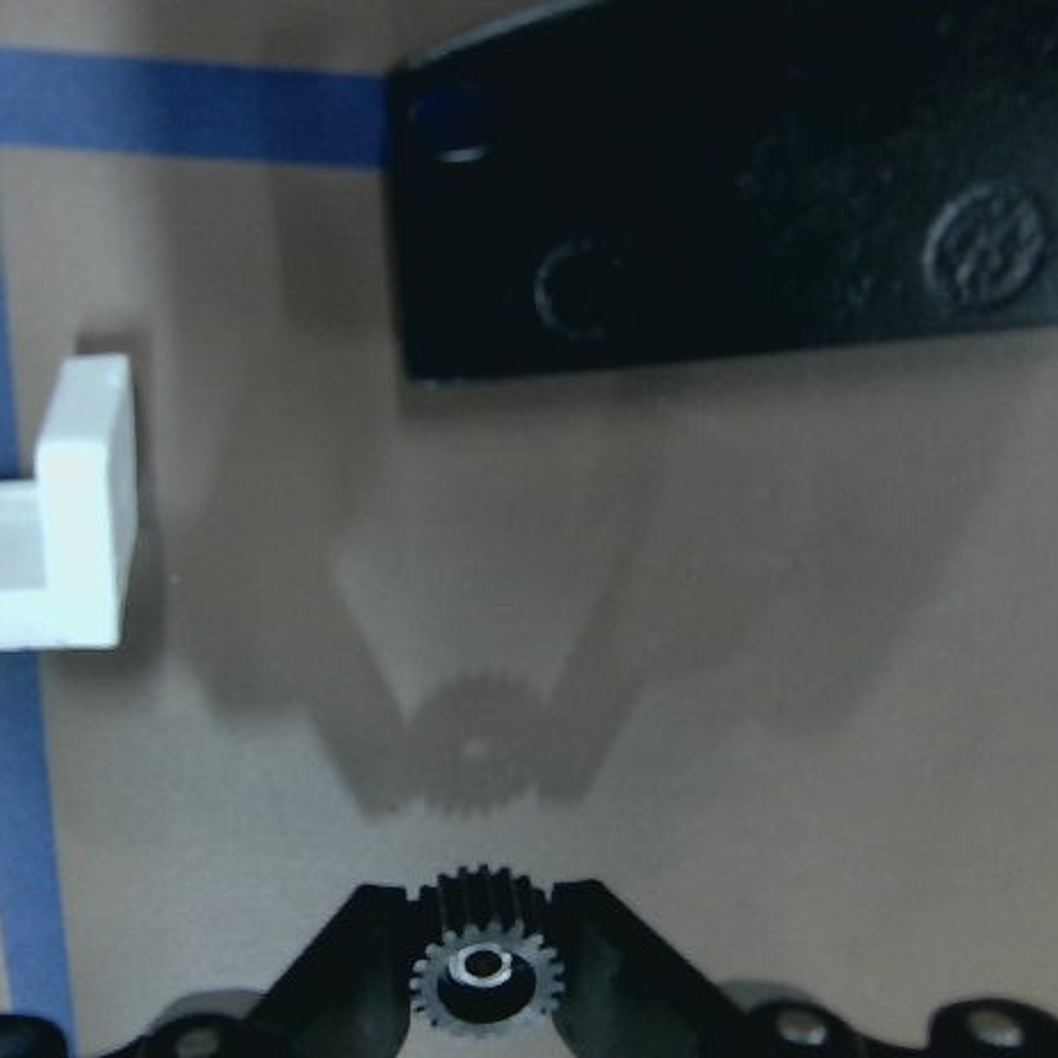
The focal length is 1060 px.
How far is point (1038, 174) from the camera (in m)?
0.12
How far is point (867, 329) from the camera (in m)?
0.12
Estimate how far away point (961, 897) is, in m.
0.18
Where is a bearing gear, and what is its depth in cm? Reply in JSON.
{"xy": [486, 979], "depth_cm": 14.7}
